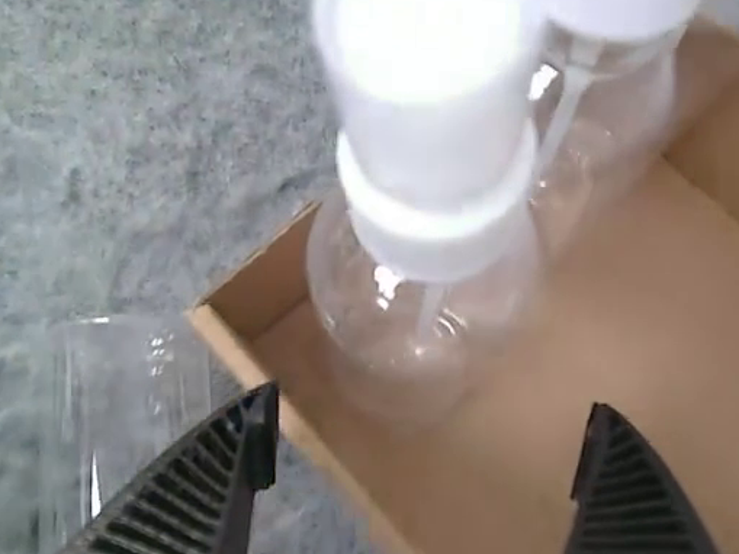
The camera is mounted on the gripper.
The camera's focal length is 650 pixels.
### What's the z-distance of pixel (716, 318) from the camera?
207 millimetres

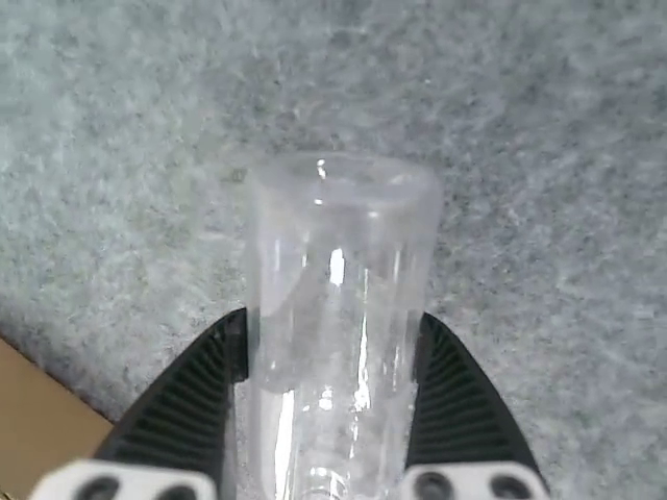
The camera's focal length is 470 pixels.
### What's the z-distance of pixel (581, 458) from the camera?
154 millimetres

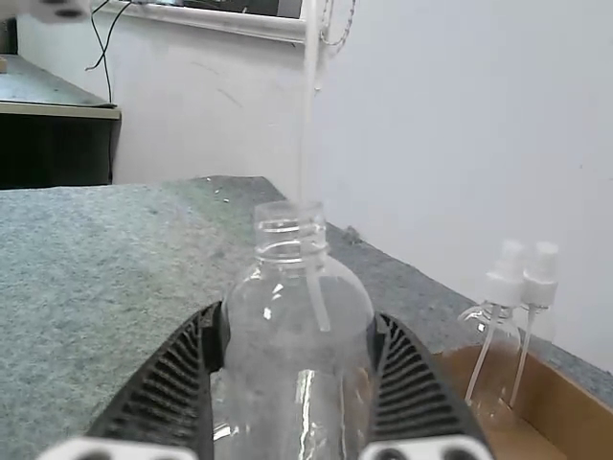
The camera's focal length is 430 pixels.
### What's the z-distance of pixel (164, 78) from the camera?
1055 millimetres

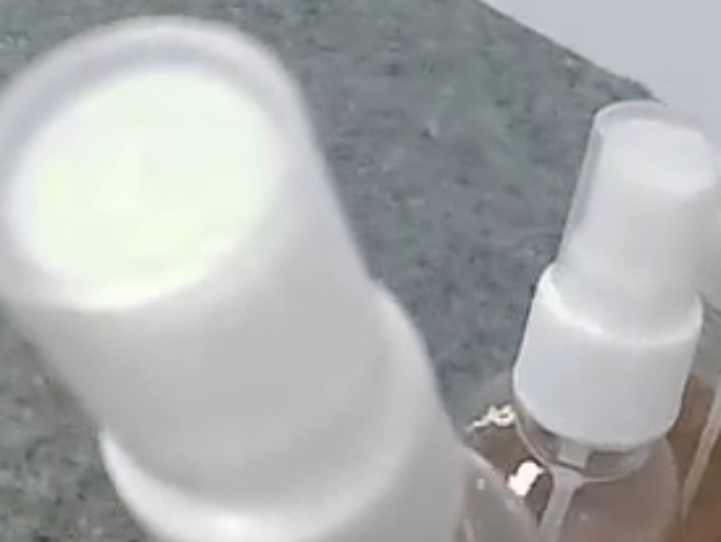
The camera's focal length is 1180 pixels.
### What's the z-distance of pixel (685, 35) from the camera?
406 millimetres

